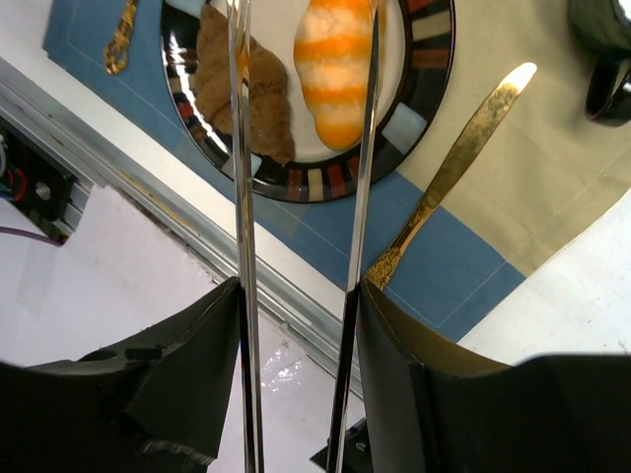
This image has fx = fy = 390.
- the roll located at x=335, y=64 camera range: 25.3 cm
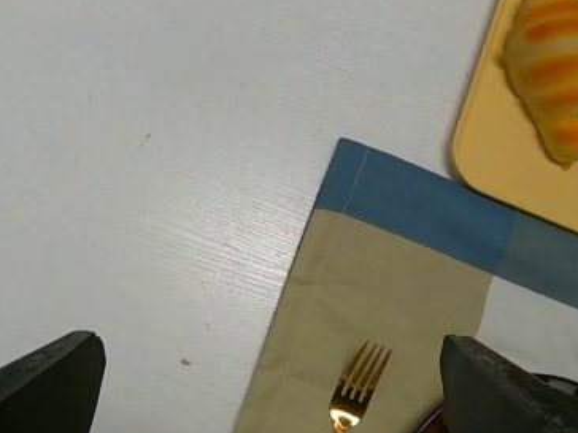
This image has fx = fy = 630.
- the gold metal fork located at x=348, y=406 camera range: 44.3 cm
